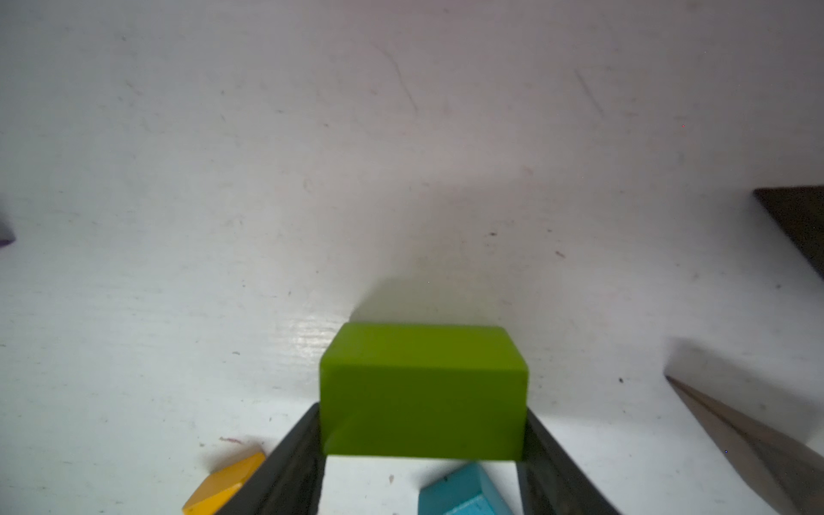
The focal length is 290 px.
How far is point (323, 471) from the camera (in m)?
0.090
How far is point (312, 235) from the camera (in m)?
0.106
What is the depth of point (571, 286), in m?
0.106
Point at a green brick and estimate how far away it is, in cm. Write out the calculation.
Location: (425, 389)
Edges: (320, 388), (526, 394)
Span in pixels = √((526 − 320)² + (394 − 388)²) = 206 px
Real span ≈ 6.0 cm
Depth = focal length × real span ÷ span in pixels = 290 × 6.0 ÷ 206 = 8.4 cm
